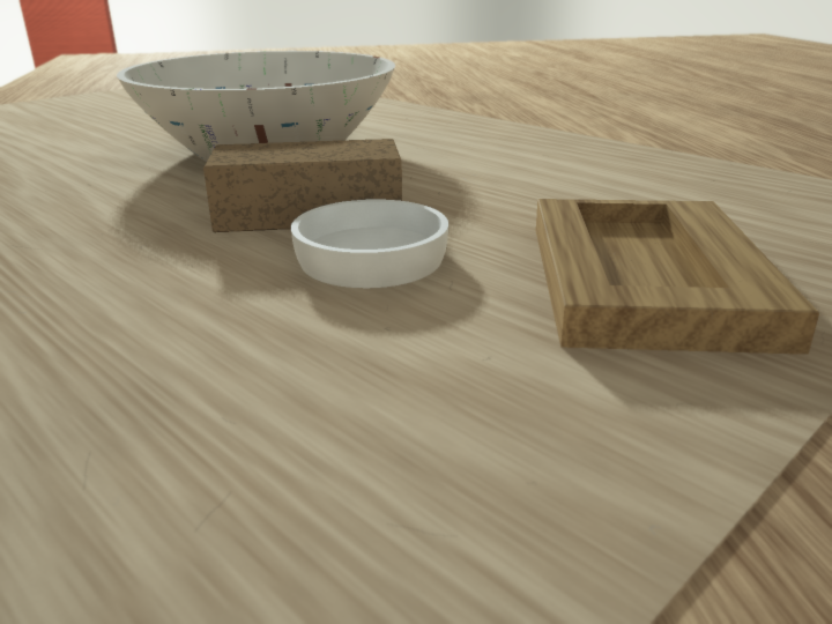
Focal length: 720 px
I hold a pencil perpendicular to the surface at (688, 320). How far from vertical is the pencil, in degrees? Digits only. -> 90
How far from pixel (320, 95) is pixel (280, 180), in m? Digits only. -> 0.08
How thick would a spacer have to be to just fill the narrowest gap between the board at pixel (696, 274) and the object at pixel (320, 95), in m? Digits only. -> 0.13
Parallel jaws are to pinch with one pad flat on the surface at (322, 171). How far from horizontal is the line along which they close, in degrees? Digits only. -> 0
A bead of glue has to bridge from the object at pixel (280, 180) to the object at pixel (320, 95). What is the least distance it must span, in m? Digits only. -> 0.04
